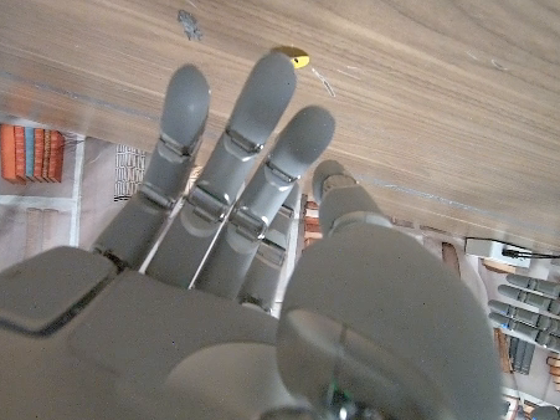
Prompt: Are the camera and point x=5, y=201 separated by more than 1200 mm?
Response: No

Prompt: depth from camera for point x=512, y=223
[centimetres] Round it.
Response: Roughly 58 cm from the viewpoint.

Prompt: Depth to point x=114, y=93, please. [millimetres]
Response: 304 mm, roughly.

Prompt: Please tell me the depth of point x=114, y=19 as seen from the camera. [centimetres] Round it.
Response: It's 18 cm away.

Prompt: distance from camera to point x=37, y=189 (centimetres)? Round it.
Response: Looks like 53 cm.

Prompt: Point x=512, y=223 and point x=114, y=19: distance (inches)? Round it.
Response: Just about 27 in.

